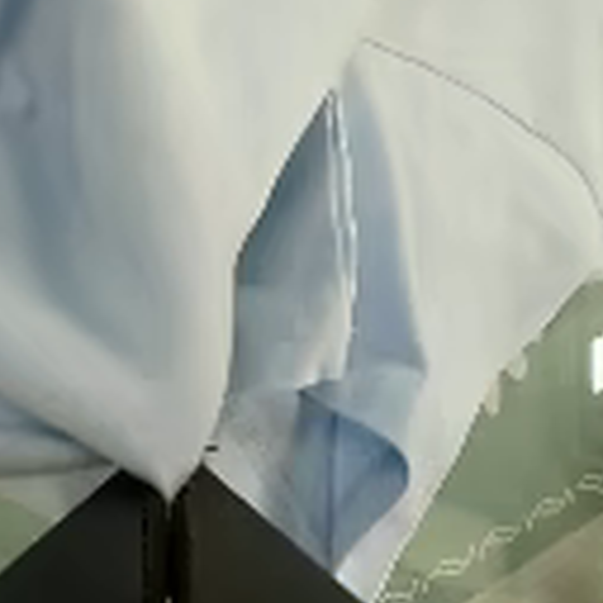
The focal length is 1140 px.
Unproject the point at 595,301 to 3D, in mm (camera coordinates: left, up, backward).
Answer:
(-124, 0, -500)

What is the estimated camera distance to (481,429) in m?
0.45

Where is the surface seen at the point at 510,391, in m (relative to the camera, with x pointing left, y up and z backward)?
(-0.081, -0.036, -0.458)

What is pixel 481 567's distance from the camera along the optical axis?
1.500 ft

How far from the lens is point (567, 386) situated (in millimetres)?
491

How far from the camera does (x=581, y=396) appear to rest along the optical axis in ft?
1.64

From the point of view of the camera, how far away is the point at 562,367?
48.6 cm

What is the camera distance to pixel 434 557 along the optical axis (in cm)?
43.2

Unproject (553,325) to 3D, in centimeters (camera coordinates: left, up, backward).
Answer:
(-10.1, -1.0, -47.5)

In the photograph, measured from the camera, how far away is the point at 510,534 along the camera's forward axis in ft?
1.54

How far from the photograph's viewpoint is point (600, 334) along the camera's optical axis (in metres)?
0.51

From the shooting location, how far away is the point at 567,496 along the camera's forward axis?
50.1 cm
